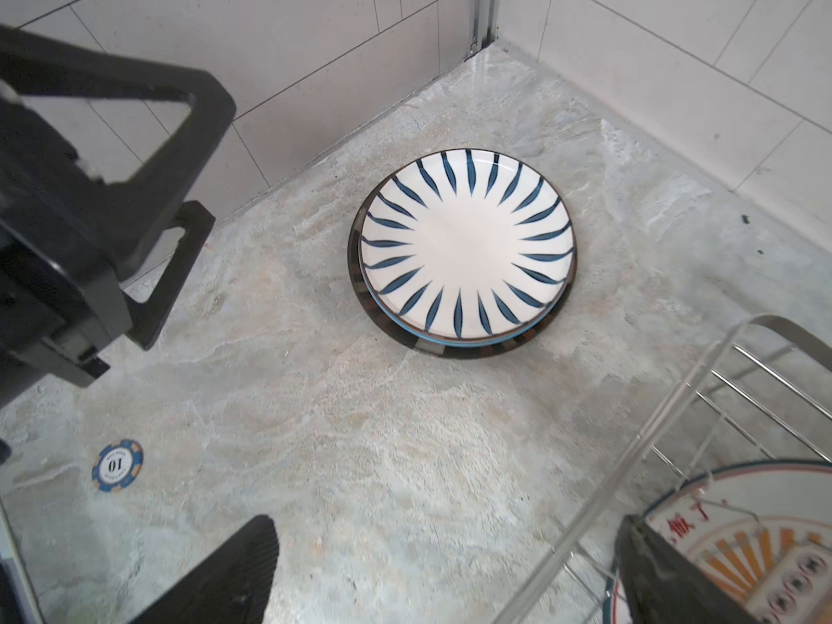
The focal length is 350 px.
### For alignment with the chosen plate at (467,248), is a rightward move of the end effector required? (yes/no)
Yes

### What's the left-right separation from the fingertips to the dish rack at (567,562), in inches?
3.8 to the right

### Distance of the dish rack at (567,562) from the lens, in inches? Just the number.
10.6

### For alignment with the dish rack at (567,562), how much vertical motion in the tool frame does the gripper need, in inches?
7.2 down

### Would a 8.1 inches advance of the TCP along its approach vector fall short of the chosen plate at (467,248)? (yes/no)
Yes

